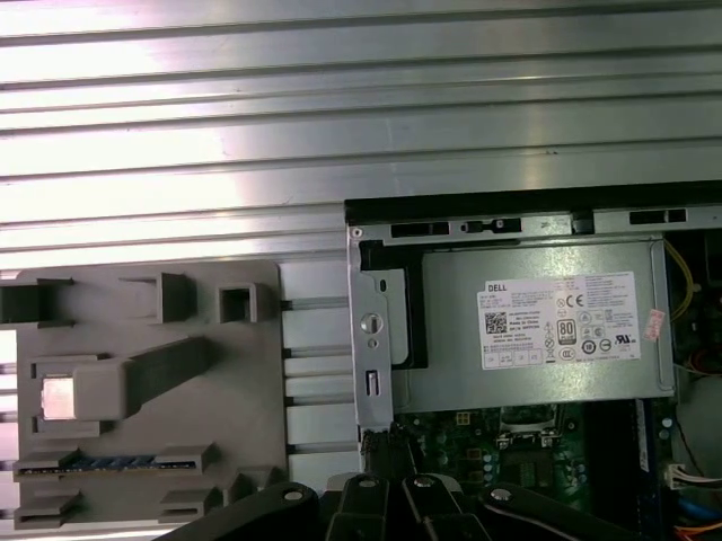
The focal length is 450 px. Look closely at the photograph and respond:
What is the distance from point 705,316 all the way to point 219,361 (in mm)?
374

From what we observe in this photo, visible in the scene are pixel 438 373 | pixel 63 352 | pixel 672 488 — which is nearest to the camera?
pixel 438 373

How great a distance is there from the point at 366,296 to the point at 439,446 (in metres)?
0.203

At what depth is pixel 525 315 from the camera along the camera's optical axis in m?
0.214

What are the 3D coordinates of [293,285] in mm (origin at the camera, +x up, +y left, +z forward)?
(-8, 56, 373)

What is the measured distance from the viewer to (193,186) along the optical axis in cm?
37.6

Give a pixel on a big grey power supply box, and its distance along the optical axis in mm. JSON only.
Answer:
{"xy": [529, 326], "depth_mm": 214}

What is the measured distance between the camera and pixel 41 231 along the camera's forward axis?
375 mm

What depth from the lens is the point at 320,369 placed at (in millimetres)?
370

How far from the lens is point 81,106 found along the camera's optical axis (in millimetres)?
378

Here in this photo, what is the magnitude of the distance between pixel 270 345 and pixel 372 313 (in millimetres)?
189

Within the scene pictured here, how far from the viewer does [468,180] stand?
0.376 metres

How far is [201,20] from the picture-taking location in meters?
0.380

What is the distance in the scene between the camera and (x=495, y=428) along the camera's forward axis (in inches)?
13.73

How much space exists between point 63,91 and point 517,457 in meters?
0.485

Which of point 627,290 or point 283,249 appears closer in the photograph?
point 627,290

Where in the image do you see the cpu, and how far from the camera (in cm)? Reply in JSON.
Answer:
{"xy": [59, 401], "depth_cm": 34.9}

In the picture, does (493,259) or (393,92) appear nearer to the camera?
(493,259)

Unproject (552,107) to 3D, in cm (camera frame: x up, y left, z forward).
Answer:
(14.4, -16.3, 37.9)

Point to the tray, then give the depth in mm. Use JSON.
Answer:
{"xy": [244, 382], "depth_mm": 365}
